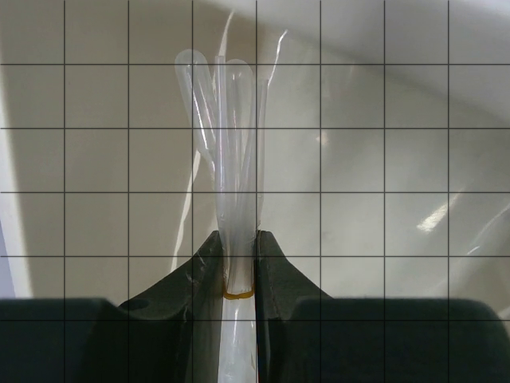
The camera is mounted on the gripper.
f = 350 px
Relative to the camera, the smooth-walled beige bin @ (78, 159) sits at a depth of 13 centimeters.
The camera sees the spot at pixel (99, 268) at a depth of 17 centimeters.
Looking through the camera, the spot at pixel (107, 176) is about 15 centimeters away.
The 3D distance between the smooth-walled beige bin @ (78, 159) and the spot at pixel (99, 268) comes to 7 centimeters.
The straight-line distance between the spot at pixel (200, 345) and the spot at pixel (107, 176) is 10 centimeters.
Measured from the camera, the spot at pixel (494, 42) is 16 centimeters away.
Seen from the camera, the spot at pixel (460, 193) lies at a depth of 19 centimeters.
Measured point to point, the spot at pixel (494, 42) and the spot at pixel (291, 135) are 11 centimeters apart.
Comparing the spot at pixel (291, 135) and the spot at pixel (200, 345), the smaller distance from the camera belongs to the spot at pixel (200, 345).
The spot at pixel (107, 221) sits 16 centimeters from the camera.
